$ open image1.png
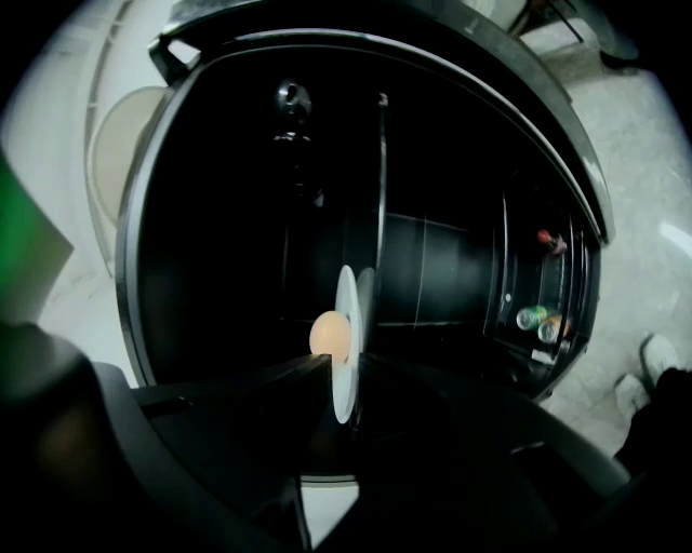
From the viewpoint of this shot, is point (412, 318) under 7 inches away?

No.

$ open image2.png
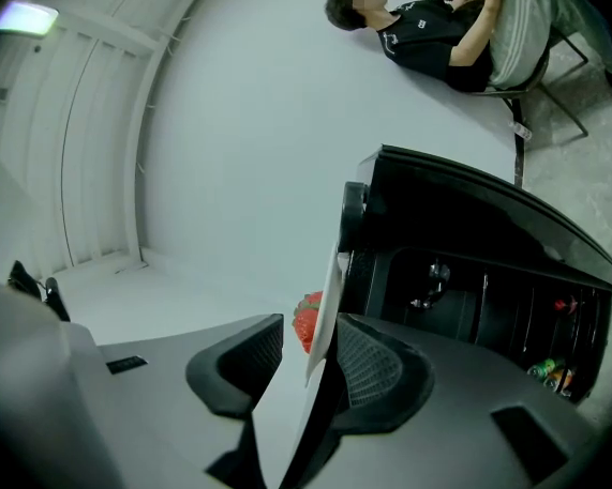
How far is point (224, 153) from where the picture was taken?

Point (224, 153) sits about 31 inches away.

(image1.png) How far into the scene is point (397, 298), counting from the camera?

It's 16 inches away.

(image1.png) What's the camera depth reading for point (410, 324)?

Point (410, 324) sits about 16 inches away.

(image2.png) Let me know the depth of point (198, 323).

Roughly 31 inches from the viewpoint.

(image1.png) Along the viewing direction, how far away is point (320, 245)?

It's about 14 inches away.

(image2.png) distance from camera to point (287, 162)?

About 28 inches.

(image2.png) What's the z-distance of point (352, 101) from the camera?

I'd say 23 inches.

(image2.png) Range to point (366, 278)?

It's about 5 inches away.

